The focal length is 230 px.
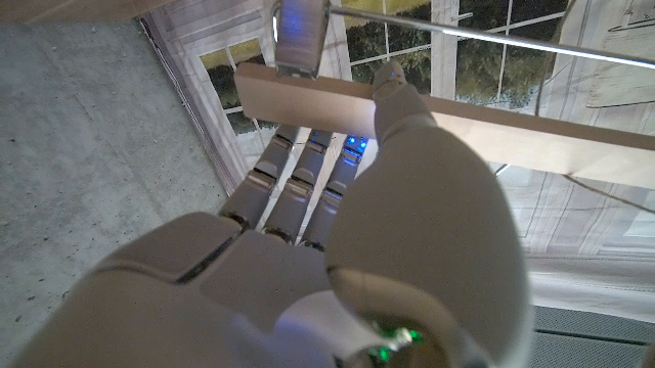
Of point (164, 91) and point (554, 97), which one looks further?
point (164, 91)

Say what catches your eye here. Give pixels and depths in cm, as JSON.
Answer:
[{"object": "wooden stick", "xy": [532, 129], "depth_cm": 12.4}]

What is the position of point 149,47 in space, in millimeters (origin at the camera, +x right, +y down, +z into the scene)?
(-474, -349, 592)

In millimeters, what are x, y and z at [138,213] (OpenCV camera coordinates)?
(-479, 48, 564)

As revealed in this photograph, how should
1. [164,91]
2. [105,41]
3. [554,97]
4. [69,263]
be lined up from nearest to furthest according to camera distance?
[554,97], [69,263], [105,41], [164,91]

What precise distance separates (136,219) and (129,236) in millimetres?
40

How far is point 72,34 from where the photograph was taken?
0.456 meters

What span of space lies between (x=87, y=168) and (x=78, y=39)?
0.243 meters

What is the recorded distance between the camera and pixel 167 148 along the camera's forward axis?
0.634 meters

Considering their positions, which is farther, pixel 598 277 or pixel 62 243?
pixel 598 277

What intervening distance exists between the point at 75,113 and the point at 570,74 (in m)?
0.918

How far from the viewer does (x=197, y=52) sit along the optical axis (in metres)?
0.536

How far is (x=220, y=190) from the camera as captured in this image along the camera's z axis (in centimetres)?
81.6

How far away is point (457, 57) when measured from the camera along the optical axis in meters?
0.410

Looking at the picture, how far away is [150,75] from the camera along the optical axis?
0.596 meters

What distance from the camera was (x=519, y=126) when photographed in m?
0.124

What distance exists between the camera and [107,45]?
1.676 feet

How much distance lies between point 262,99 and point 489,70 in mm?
449
